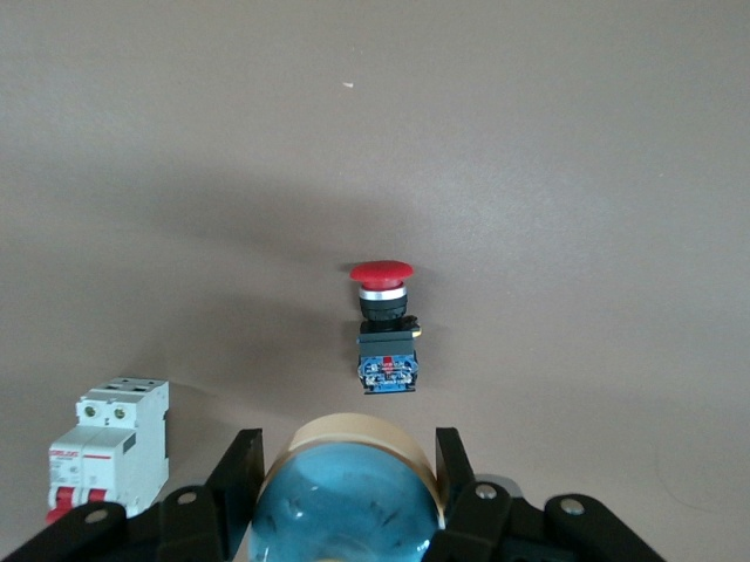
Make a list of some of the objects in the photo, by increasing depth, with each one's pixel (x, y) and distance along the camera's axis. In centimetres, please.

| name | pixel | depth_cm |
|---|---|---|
| white circuit breaker | [116, 450] | 24.8 |
| red emergency stop button | [383, 275] | 26.2 |

